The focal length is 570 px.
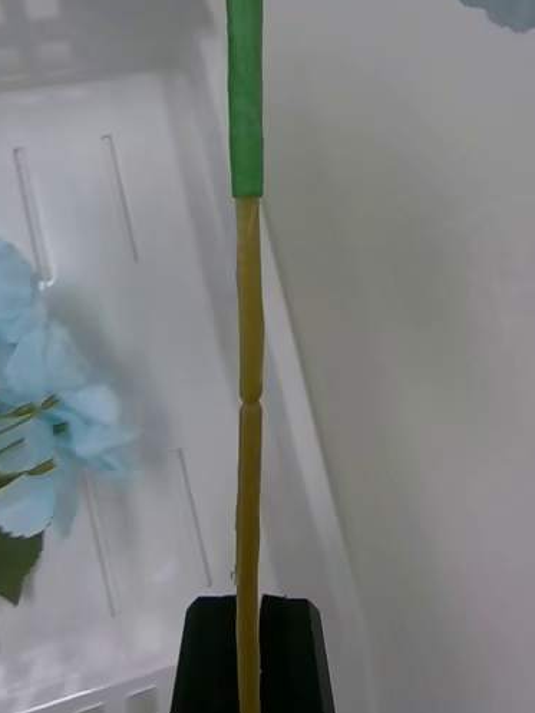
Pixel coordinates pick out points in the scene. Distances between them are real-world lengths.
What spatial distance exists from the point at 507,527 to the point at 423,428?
8.0cm

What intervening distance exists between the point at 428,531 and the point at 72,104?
0.320 metres

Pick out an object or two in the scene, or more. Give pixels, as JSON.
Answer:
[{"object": "blue flower", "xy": [248, 347]}]

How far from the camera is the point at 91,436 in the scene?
0.221m

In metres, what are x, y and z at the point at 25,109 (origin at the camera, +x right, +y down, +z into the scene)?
(-0.133, -0.136, 0.299)

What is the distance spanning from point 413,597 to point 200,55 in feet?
1.078

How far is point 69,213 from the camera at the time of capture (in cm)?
30.0

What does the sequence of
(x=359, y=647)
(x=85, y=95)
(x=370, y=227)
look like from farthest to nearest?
(x=370, y=227) > (x=85, y=95) > (x=359, y=647)

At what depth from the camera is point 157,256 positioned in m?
0.310

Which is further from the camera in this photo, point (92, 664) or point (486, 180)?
point (486, 180)

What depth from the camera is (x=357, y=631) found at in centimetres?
28.3

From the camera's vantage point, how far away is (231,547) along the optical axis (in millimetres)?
304

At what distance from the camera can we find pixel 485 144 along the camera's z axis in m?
0.367

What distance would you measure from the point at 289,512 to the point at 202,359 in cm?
9.5

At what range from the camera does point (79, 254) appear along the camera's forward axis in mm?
300

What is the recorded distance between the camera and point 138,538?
29.5cm

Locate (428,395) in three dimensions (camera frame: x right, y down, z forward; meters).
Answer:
(0.098, 0.023, 0.346)

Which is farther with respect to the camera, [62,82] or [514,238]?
[514,238]
